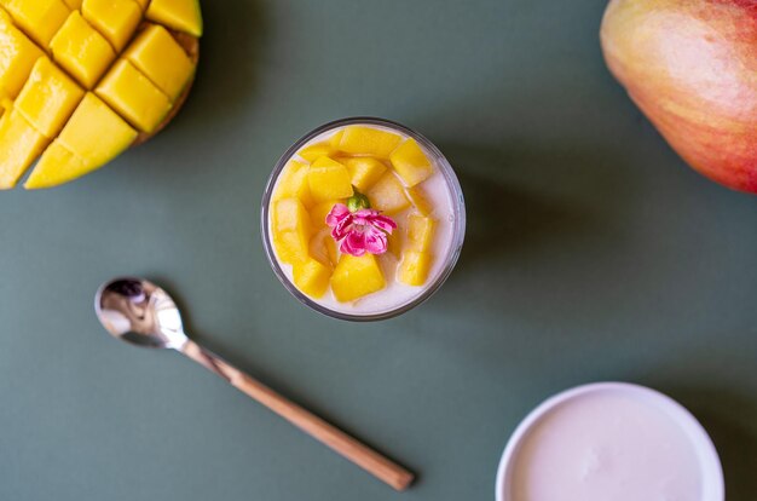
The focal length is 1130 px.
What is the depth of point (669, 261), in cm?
46.9
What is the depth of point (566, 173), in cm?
47.1
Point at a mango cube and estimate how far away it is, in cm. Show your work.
Pixel: (96, 132)
Edges: (69, 120), (127, 147)
Size in the image = sqrt((127 - 69)**2 + (147 - 120)**2) = 64 px
Physical size ~ 2.5 cm
Distance = focal length * physical size / size in the image = 1130 * 2.5 / 64 = 44.1 cm
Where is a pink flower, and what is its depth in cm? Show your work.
Pixel: (359, 230)
Edges: (327, 220), (386, 237)
Size in the image = sqrt((386 - 327)**2 + (237 - 220)**2) = 61 px
Physical size ~ 2.3 cm
Distance = focal length * physical size / size in the image = 1130 * 2.3 / 61 = 42.6 cm
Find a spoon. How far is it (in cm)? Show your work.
Pixel: (167, 330)
Edges: (99, 289), (406, 485)
Size in the image = sqrt((406 - 99)**2 + (485 - 289)**2) = 364 px
Physical size ~ 15.4 cm
Distance = focal length * physical size / size in the image = 1130 * 15.4 / 364 = 47.8 cm
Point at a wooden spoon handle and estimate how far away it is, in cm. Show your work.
Pixel: (304, 420)
Edges: (185, 345), (408, 485)
Size in the image = sqrt((408 - 185)**2 + (485 - 345)**2) = 263 px
Physical size ~ 10.9 cm
Distance = focal length * physical size / size in the image = 1130 * 10.9 / 263 = 46.8 cm
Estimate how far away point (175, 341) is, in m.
0.477
